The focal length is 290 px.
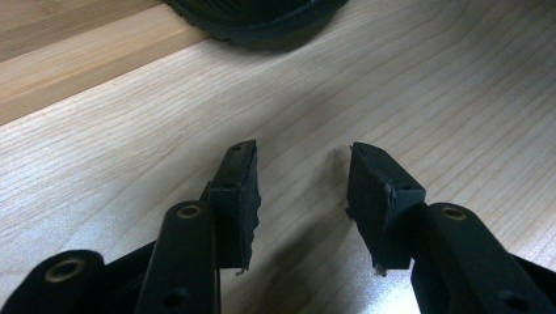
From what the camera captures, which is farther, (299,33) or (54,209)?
(299,33)

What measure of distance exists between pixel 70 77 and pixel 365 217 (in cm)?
12.7

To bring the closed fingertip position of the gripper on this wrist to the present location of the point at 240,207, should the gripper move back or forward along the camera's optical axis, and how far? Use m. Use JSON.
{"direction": "back", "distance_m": 0.042}

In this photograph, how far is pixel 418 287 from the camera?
0.069 m

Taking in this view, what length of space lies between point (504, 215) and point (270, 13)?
122 millimetres

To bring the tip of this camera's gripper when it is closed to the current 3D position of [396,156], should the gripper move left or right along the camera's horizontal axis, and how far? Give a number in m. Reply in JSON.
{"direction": "right", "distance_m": 0.041}

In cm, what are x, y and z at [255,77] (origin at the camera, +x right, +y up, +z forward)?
(-1.1, 3.7, 13.3)

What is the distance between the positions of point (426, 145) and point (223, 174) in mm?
94

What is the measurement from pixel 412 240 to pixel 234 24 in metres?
0.098

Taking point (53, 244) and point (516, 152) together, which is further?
point (516, 152)

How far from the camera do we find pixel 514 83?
0.465 feet

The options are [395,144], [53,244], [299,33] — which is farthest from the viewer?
[299,33]

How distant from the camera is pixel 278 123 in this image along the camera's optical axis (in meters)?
0.124

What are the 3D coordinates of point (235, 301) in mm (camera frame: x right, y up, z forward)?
(-14, -49, 96)

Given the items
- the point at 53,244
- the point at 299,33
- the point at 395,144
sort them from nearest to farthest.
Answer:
the point at 53,244, the point at 395,144, the point at 299,33

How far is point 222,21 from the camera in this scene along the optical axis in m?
0.112

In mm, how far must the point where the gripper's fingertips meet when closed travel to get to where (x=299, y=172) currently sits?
3

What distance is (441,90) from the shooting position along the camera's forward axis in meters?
0.137

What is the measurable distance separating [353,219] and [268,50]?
0.089 metres

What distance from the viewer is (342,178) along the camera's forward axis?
0.380 ft

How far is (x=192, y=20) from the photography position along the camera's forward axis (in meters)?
0.124

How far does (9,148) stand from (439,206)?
6.03 inches

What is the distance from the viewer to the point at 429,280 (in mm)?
64

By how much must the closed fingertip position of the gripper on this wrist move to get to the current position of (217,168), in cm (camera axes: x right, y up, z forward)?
(-3.4, 0.3, 0.1)

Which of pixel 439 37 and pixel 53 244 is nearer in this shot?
pixel 53 244

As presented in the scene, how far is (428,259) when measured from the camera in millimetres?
64

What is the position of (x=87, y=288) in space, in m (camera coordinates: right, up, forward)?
(-0.034, -0.024, 0.051)
